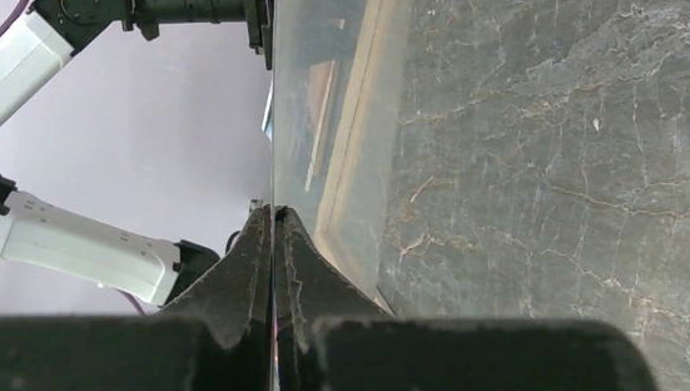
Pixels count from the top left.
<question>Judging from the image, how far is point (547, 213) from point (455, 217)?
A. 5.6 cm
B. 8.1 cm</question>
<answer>B.</answer>
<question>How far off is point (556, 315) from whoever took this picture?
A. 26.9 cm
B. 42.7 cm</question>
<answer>A.</answer>
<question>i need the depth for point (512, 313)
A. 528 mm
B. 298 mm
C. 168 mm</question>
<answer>B.</answer>
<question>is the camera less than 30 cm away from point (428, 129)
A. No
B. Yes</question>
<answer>A.</answer>
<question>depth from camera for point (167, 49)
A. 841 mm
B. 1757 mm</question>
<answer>A.</answer>
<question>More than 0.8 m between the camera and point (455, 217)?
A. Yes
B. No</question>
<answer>B.</answer>
